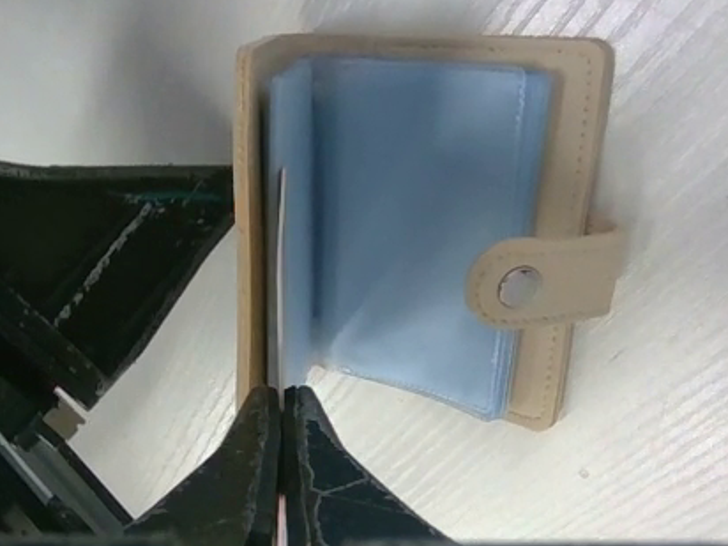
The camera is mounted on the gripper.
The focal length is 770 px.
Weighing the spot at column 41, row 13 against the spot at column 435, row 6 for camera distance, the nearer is the spot at column 435, row 6.
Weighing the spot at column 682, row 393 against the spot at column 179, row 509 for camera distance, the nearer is the spot at column 179, row 509.
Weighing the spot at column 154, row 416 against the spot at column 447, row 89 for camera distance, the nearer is the spot at column 447, row 89.
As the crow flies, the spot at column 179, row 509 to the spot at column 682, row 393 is 15.4 centimeters.
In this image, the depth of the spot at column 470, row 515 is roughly 24.2 centimeters.
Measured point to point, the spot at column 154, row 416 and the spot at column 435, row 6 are 19.3 centimeters apart.
